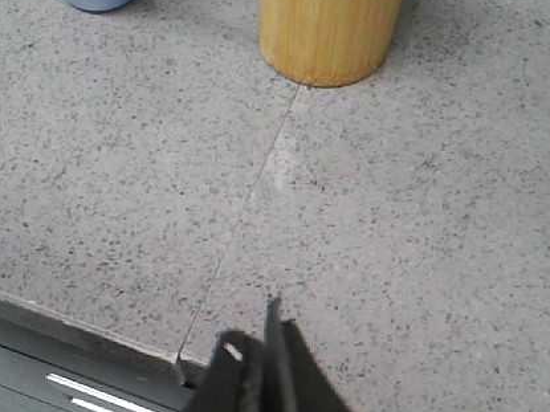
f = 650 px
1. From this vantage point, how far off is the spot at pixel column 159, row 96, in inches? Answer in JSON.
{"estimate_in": 14.9}
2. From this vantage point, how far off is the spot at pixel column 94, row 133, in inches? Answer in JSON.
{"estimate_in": 14.3}
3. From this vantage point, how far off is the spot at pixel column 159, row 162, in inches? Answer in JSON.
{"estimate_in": 14.0}
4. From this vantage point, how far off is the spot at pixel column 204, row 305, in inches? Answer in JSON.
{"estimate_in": 12.3}
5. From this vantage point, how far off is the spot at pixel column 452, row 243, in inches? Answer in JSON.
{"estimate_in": 13.1}
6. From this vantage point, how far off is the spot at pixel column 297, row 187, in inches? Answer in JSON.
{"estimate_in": 13.7}
